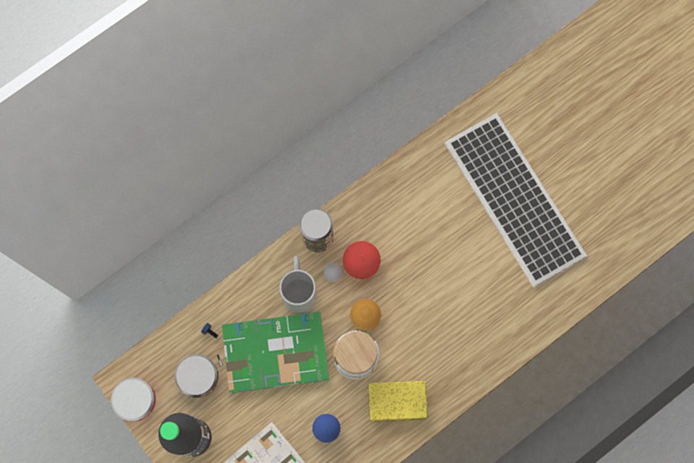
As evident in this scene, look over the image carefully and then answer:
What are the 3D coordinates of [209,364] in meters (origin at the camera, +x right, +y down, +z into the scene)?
(-0.275, 0.267, 2.215)

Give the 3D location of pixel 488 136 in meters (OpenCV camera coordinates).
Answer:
(0.298, -0.201, 2.338)

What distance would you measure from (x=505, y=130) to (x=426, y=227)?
0.268 meters

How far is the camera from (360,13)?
8.470 feet

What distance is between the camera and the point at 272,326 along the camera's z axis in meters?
2.245

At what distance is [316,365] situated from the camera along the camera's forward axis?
2227 millimetres

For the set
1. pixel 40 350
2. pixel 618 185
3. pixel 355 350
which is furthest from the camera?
pixel 40 350

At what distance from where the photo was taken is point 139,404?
7.212 feet

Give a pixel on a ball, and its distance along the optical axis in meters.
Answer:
(332, 272), 2.251 meters

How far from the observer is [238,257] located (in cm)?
301.8

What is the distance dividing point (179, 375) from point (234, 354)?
0.381ft

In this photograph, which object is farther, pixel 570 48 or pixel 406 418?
pixel 570 48

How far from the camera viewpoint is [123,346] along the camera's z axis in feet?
9.726

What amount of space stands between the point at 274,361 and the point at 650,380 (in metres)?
0.732

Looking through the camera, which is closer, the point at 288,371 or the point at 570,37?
the point at 288,371

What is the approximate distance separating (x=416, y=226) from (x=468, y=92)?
91.6cm

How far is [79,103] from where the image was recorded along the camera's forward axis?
201.0cm

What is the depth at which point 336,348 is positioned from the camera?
2.153 metres
